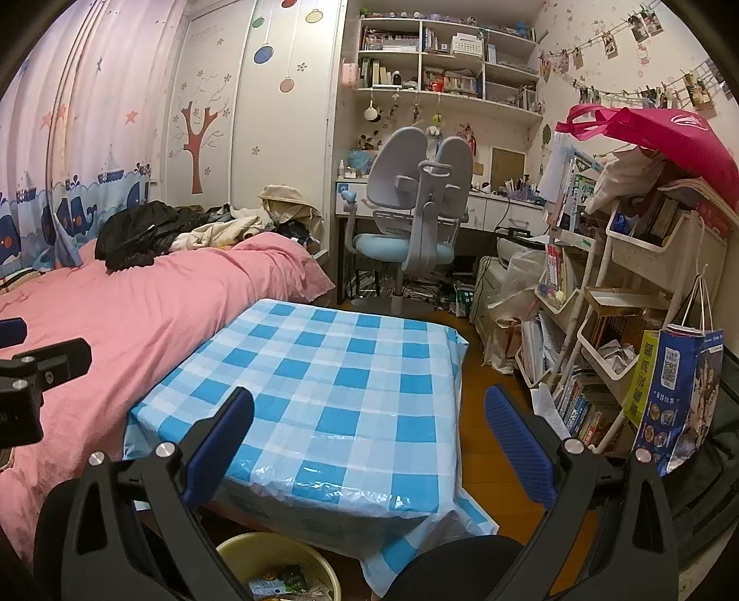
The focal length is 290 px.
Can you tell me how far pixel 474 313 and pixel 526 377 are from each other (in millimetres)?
672

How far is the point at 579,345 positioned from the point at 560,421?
25.4 cm

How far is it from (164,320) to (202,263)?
40.2 cm

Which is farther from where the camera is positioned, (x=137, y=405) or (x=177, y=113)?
(x=177, y=113)

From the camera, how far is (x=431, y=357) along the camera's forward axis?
21.94 inches

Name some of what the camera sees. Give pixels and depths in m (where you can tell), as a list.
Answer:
- low table [342, 384]: 0.472 m
- blue paper bag [675, 393]

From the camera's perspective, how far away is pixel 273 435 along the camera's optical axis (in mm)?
350

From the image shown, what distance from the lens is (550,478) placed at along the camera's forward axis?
2.41 inches

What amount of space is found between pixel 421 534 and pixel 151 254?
129.1 centimetres

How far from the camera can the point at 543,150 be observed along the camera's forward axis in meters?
1.34

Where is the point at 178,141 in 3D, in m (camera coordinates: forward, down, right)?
(1.356, -1.153, -1.302)

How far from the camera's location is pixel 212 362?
18.96 inches

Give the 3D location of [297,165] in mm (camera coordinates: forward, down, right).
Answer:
(1373, -786, -392)

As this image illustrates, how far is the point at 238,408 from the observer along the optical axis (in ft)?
0.31

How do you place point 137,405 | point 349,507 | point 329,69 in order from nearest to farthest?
1. point 349,507
2. point 137,405
3. point 329,69

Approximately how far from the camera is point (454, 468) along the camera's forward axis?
312mm

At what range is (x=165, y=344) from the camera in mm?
436

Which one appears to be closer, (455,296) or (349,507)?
(349,507)
